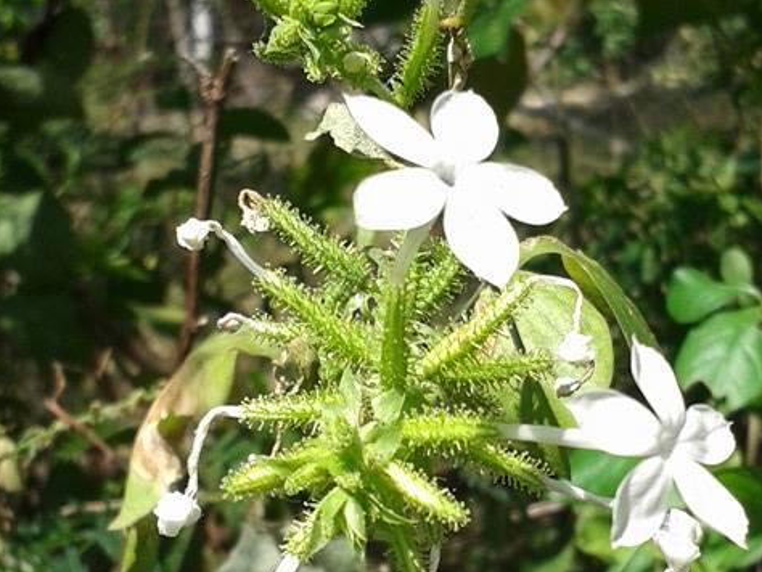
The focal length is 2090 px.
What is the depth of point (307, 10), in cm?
25.1
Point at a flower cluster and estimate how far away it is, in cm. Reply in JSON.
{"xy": [412, 362], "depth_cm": 25.6}
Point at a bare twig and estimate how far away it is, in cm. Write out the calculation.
Location: (206, 182)
Endpoints: (184, 359), (225, 50)
Size in pixels = √((225 - 184)² + (359 - 50)²) = 312 px
Physical size ≈ 4.8 cm
Depth = focal length × physical size / size in pixels = 2090 × 4.8 / 312 = 32.2 cm
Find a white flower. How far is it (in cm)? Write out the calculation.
Location: (659, 452)
Endpoints: (582, 394), (746, 532)
Size in pixels = √((746 - 582)² + (532 - 394)²) = 214 px
Physical size ≈ 2.5 cm
Depth = focal length × physical size / size in pixels = 2090 × 2.5 / 214 = 24.4 cm
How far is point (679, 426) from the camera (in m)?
0.24
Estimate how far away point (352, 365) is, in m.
0.26
